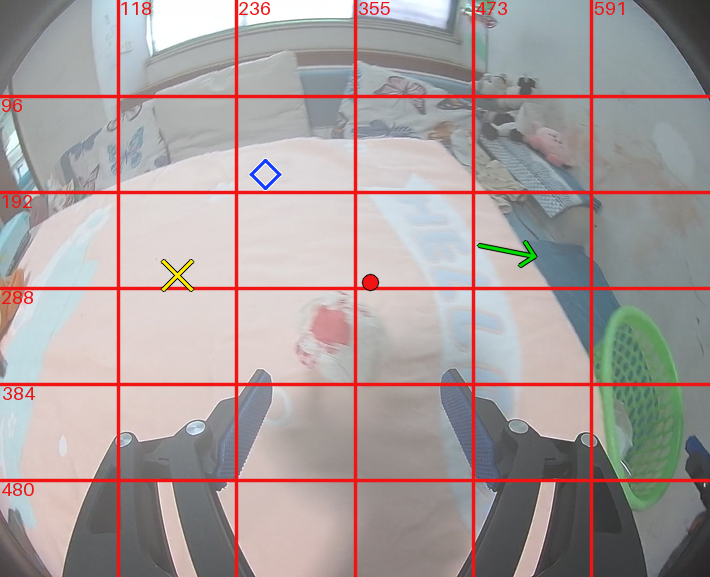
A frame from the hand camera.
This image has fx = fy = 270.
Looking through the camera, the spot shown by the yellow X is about 22.0 cm away.
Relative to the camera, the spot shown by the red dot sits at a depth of 22.6 cm.
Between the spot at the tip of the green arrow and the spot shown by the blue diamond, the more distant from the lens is the spot at the tip of the green arrow.
